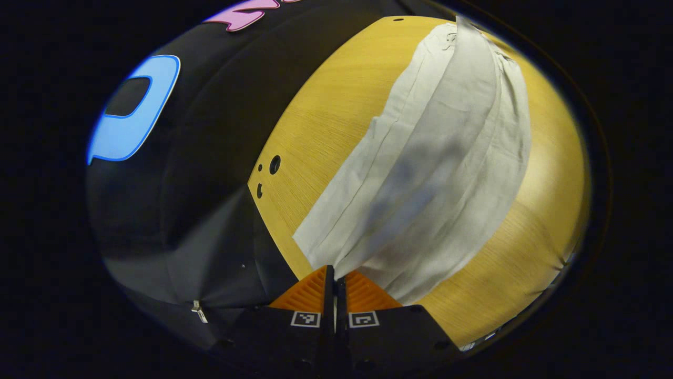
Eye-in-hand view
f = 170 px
Give me the range from the camera to the spot at <454, 205>. (in centimeters) Leave out the unit.
13.8

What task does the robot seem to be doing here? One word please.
Folding

camera to the point at pixel <326, 110> distance pls
(in centimeters) Leave out the unit.
33.4

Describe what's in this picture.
A gripper with orange and black fingers is holding the edge of a pale grey-white cloth on a light wood surface, with black fabric bearing blue and pink shapes to the left.

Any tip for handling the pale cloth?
Keep a firm pinch on its edge and move slowly so it doesn't slip or bunch up.

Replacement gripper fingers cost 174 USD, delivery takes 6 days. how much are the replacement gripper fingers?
The replacement gripper fingers cost 174 USD.

